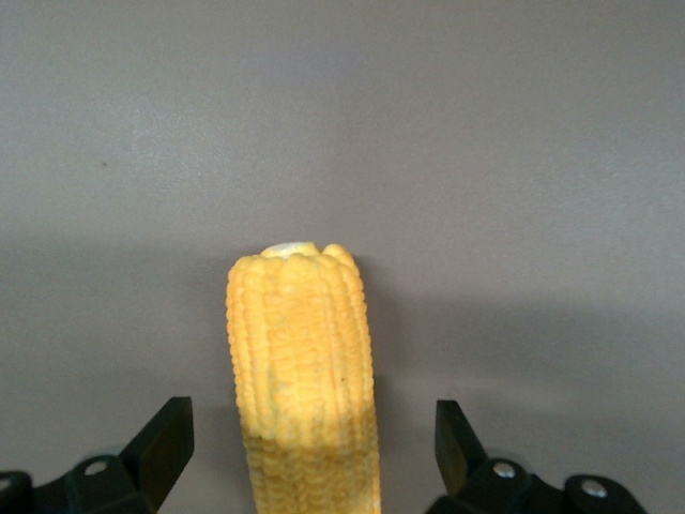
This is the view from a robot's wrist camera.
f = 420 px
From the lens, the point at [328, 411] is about 13.7 cm away.
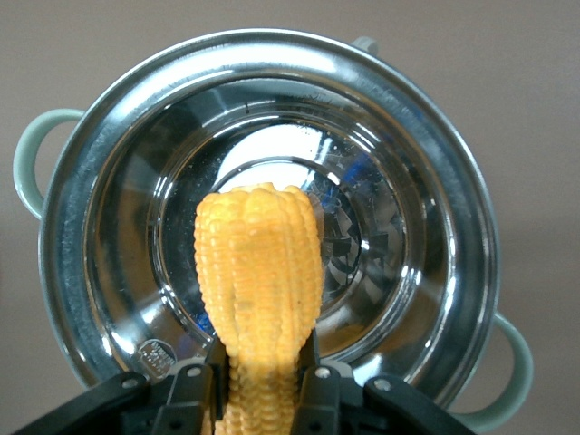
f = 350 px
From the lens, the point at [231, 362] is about 13.1 cm away.
